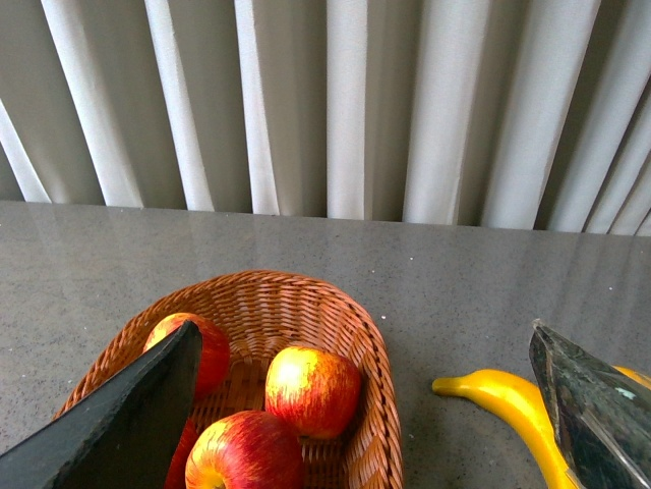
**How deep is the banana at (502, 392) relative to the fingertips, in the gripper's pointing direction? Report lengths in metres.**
0.165 metres

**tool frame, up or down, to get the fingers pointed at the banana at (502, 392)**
Down

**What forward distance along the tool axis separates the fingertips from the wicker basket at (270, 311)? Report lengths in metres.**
0.263 metres

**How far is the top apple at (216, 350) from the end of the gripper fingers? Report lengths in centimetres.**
26.3 centimetres

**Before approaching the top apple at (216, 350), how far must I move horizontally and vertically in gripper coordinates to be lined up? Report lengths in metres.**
Left: 0.099 metres; down: 0.171 metres

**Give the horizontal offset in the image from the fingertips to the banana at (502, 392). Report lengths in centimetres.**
Right: 14.7 centimetres

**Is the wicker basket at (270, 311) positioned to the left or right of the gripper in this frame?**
Left

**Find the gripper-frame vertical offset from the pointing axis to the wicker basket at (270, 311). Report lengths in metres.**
Down: 0.201 metres

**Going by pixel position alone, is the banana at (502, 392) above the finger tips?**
No

